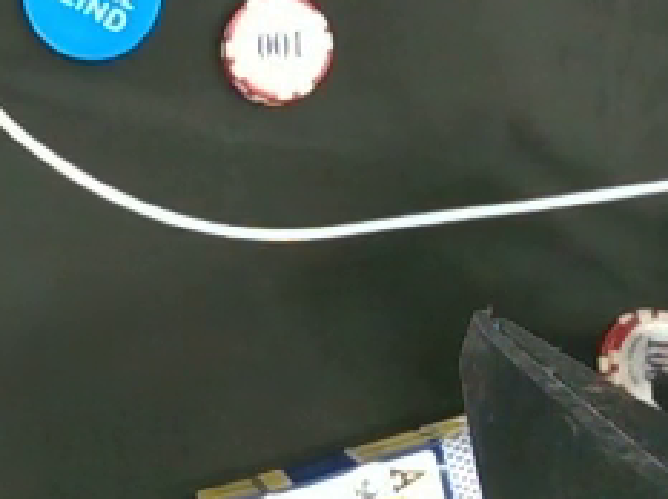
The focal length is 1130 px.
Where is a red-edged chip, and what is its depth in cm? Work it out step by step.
Location: (276, 41)
Opposite edges: (222, 48), (331, 48)
Apparent size = 331 − 222 = 109 px
Physical size ≈ 4.1 cm
Depth = focal length × physical size ÷ apparent size = 1130 × 4.1 ÷ 109 = 42.5 cm
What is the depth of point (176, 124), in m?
0.418
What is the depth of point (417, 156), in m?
0.434
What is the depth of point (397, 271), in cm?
43.2
